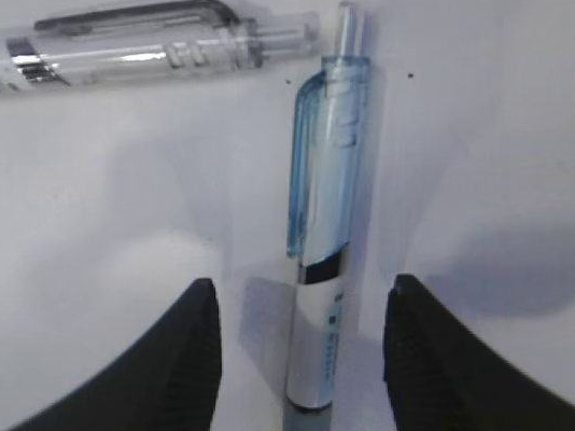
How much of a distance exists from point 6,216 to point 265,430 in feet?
0.28

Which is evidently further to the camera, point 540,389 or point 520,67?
point 520,67

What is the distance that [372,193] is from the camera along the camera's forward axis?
0.13 metres

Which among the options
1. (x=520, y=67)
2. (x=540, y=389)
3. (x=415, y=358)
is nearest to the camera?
(x=540, y=389)

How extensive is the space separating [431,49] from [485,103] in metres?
0.02

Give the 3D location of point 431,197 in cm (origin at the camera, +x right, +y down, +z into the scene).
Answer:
(3.5, -0.4, 12.8)

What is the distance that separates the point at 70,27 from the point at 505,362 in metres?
0.11

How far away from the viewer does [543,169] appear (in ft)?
0.41

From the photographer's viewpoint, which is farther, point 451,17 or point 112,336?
point 112,336

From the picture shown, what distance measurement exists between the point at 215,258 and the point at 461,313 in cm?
6.4

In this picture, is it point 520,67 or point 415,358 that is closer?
point 415,358

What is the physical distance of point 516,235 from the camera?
0.13m

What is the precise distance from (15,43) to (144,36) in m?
0.03

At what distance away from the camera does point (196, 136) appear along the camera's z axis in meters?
0.13

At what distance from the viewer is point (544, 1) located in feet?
0.38

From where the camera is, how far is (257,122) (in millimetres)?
124

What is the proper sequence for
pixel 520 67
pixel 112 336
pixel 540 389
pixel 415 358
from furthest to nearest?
pixel 112 336 > pixel 520 67 > pixel 415 358 > pixel 540 389

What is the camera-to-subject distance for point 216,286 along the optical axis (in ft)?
0.45

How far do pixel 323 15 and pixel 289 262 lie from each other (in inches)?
2.35

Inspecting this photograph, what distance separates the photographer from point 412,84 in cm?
12.1

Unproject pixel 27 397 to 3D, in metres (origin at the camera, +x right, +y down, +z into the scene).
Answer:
(-0.069, 0.048, 0.147)

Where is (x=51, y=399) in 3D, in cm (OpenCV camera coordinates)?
(-6.2, 4.8, 14.7)

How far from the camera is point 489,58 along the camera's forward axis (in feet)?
0.39
